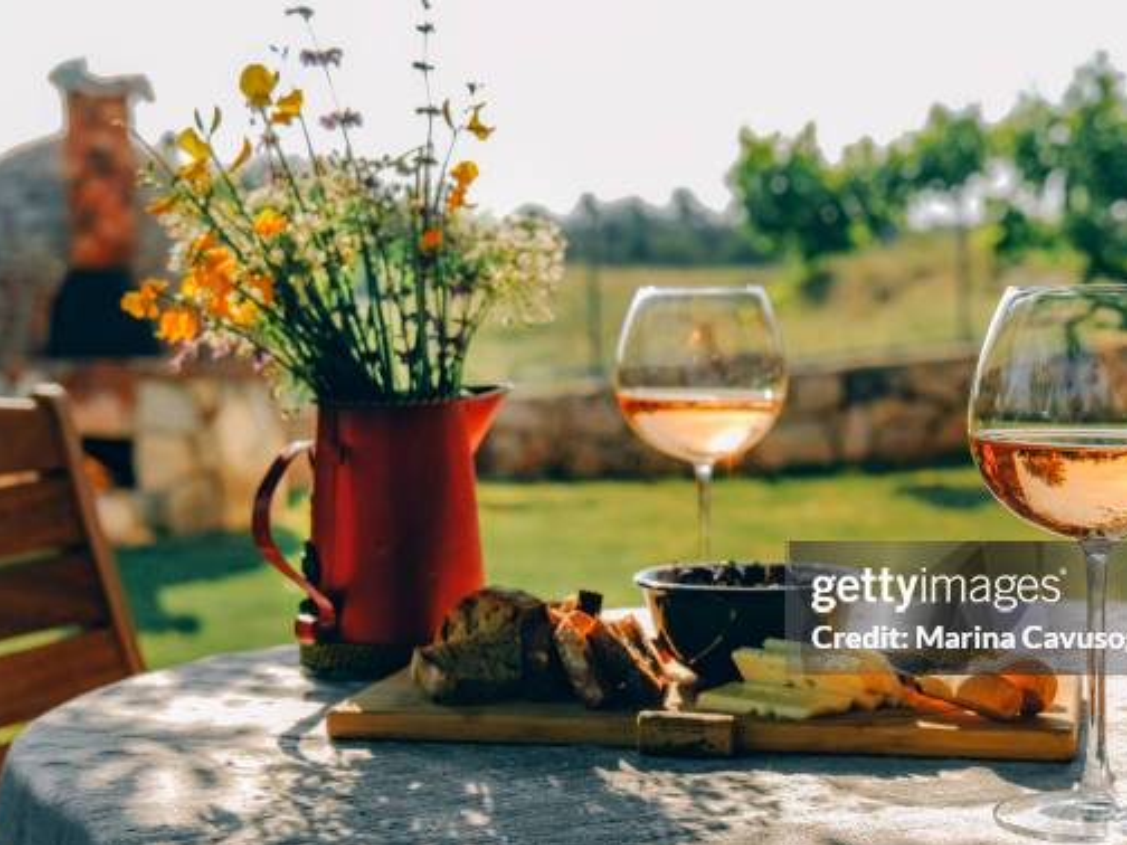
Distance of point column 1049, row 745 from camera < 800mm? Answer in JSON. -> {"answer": false}
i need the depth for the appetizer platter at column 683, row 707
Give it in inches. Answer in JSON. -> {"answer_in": 49.5}
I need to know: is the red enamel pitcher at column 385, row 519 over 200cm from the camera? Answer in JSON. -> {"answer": false}
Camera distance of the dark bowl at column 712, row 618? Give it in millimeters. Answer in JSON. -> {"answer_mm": 1288}
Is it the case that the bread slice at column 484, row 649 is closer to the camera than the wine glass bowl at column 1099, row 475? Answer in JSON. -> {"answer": false}
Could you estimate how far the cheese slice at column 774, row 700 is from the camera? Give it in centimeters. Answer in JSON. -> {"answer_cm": 122.2}
